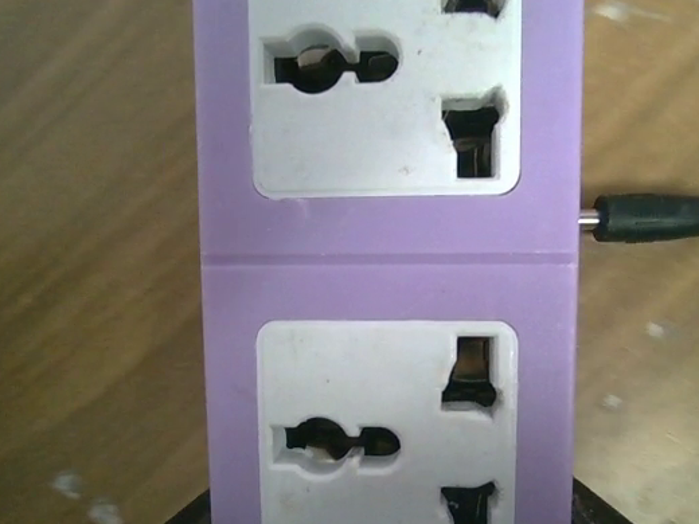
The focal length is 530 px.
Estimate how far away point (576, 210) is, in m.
0.065
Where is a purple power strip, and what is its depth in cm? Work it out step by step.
Location: (455, 257)
Edge pixels: (204, 314), (574, 314)
Size in pixels = 574 - 204 = 370 px
Real size ~ 4.7 cm
Depth = focal length * real size / size in pixels = 530 * 4.7 / 370 = 6.7 cm
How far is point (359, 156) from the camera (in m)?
0.066
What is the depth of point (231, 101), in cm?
6.7
